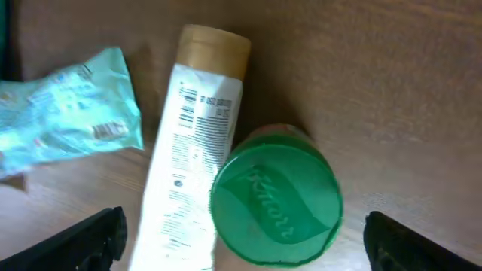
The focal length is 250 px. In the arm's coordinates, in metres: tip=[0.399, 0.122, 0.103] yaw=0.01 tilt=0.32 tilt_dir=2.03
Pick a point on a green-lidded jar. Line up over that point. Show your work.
Green-lidded jar: at (276, 199)
Going straight down, the gripper lands at: (246, 197)
Error right in the picture ≈ 0.015 m
Error up in the picture ≈ 0.000 m
Picture right, in the arm's axes = (cos(yaw), sin(yaw)) = (cos(0.01), sin(0.01)) = (1.000, 0.010)
Picture up, in the arm's axes = (-sin(yaw), cos(yaw)) = (-0.010, 1.000)
Move = error right * picture right + error up * picture up = 0.015 * (1.000, 0.010) + 0.000 * (-0.010, 1.000) = (0.015, 0.000) m
Target = tip + move = (0.399, 0.122) + (0.015, 0.000) = (0.414, 0.122) m
Distance to move = sqrt(0.015^2 + 0.000^2) = 0.015 m
Lined up to begin with (within 0.02 m)? 0.015 < 0.02, so yes
